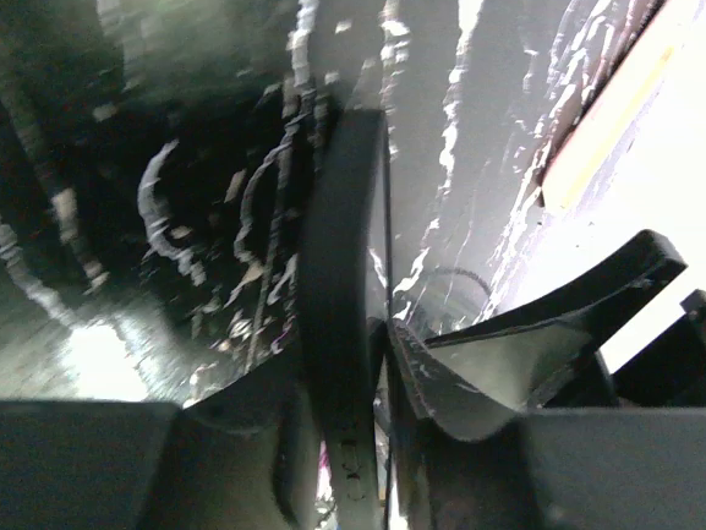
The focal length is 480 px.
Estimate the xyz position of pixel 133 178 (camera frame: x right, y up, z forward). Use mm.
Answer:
(-42, 17, 92)

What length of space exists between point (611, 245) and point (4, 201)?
0.713 metres

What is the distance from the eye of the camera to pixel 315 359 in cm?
8.7

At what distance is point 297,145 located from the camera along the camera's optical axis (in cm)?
12.1

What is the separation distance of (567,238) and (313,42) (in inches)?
18.33

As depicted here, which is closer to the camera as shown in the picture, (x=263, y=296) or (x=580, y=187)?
(x=263, y=296)

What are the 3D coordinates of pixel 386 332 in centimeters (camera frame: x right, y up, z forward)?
(0.9, -1.7, 12.4)

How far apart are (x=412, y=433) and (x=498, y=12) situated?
0.146 meters

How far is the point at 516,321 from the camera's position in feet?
0.601

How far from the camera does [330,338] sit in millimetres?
84

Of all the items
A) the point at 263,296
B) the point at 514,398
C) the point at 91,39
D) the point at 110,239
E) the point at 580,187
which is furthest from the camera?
the point at 580,187

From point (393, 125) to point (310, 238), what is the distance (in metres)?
0.076

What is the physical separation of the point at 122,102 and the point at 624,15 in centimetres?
27.4

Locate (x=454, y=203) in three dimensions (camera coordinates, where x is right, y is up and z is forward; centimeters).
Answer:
(4.7, 2.8, 21.9)

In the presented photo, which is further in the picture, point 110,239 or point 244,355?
point 244,355

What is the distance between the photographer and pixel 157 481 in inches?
1.22

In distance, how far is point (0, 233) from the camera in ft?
0.261

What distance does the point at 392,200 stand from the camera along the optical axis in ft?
0.569

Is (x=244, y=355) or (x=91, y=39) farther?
(x=244, y=355)

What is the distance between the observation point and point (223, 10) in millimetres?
87

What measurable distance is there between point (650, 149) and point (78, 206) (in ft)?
2.046

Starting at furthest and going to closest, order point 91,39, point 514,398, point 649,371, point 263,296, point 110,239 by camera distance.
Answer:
1. point 514,398
2. point 649,371
3. point 263,296
4. point 110,239
5. point 91,39

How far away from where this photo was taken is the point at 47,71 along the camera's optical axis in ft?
0.236
